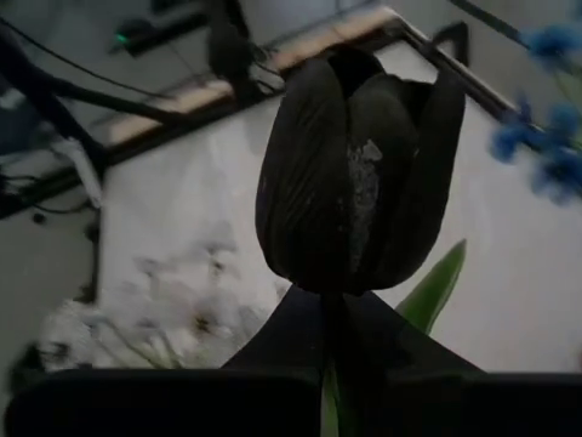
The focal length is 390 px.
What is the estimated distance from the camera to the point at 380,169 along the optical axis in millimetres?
78

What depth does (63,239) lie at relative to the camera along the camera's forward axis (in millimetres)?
2167

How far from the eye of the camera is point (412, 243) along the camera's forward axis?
0.082 meters

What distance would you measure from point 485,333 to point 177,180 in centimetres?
59.7

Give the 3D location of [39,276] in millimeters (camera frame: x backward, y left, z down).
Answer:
(-2037, 1313, 301)

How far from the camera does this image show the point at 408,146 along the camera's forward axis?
0.256 feet

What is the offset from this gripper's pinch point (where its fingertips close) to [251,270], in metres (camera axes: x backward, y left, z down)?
(-0.487, 0.070, 0.059)

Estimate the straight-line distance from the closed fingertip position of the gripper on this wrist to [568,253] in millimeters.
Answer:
487

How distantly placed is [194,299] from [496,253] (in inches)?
16.67

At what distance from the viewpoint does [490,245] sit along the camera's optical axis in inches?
20.00

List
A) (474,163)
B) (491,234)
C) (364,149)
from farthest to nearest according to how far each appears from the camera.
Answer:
1. (474,163)
2. (491,234)
3. (364,149)

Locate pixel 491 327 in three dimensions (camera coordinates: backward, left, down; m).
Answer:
(-0.445, -0.228, 0.123)

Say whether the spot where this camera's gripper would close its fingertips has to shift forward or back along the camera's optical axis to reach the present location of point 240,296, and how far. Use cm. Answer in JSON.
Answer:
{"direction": "forward", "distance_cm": 46.3}

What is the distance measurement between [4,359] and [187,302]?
1692 millimetres

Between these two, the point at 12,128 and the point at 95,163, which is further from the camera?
the point at 12,128

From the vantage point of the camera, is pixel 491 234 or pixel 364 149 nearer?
pixel 364 149

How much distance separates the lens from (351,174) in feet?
0.258

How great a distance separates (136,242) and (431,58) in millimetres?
666

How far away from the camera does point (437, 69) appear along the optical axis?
760mm

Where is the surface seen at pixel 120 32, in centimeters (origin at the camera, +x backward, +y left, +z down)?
(-119.9, 52.1, -56.9)

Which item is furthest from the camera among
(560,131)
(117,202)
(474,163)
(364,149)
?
(117,202)

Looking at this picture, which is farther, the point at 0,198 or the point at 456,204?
the point at 0,198

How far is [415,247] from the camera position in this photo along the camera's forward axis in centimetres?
8.3

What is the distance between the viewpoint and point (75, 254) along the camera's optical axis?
206.1cm

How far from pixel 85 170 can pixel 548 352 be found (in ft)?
2.779

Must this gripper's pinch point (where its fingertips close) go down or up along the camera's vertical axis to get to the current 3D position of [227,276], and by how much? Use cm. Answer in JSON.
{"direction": "down", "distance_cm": 6.9}

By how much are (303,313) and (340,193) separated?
0.025 meters
